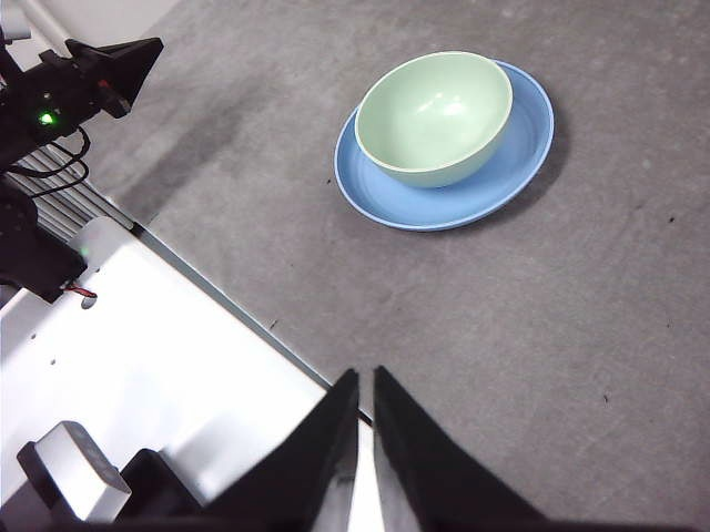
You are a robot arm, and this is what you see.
does the spot at (610, 365) exceed 80 cm in distance from the camera -> no
I'd like the distance from the camera to the plate at (521, 150). -> In camera coordinates, the plate at (521, 150) has a depth of 43.7 cm.
distance camera the spot at (237, 364) -> The camera is separated from the spot at (237, 364) by 43.3 cm.
Length of the straight line joining the plate at (521, 150) and the spot at (117, 362)? -> The distance from the plate at (521, 150) to the spot at (117, 362) is 41.9 cm.
How far into the scene is the spot at (285, 20), counting from the camera? -> Along the camera's viewing axis, the spot at (285, 20) is 66.9 cm out.
